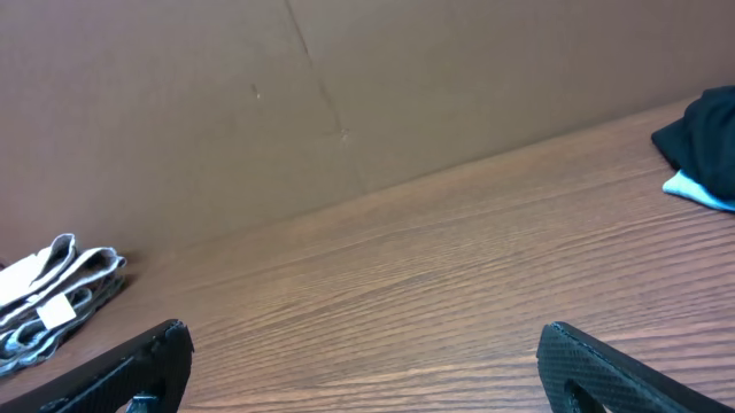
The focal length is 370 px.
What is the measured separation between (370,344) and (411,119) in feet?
1.177

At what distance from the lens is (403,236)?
0.489 meters

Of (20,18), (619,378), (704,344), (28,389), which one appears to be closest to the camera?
(619,378)

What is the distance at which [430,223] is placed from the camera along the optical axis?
1.619ft

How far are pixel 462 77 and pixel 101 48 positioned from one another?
543mm

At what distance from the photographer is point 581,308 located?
0.298 m

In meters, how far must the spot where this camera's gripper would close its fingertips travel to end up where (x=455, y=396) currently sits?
0.218

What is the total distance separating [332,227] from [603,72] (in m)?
0.454

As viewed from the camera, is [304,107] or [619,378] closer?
[619,378]

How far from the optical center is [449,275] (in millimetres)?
389

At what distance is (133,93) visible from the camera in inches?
23.23

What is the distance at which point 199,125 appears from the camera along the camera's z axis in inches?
24.04

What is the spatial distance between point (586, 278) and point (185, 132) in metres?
0.603

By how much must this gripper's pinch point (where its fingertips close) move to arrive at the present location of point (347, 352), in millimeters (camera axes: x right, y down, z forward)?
(-15, 104, 254)

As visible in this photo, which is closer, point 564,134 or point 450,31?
point 450,31

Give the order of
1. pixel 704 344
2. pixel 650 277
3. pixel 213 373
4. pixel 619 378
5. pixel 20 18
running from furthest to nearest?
pixel 20 18 → pixel 213 373 → pixel 650 277 → pixel 704 344 → pixel 619 378

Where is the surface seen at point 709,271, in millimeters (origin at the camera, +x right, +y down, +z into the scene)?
(265, 51, 283)

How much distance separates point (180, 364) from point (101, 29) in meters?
0.641

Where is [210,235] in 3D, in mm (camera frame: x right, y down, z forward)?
(-301, 60, 728)

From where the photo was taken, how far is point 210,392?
36.8cm

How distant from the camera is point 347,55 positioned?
538 mm

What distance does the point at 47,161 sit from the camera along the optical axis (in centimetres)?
66.6

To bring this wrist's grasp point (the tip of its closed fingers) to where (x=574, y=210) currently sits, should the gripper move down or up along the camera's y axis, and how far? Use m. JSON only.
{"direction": "up", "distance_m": 0.029}

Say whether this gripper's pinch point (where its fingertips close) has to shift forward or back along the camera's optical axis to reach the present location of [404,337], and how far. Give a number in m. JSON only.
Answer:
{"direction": "forward", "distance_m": 0.245}

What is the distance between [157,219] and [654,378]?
79.4cm

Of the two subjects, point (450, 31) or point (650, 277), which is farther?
point (450, 31)

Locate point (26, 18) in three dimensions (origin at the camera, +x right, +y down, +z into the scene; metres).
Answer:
(-0.495, -0.274, 0.544)
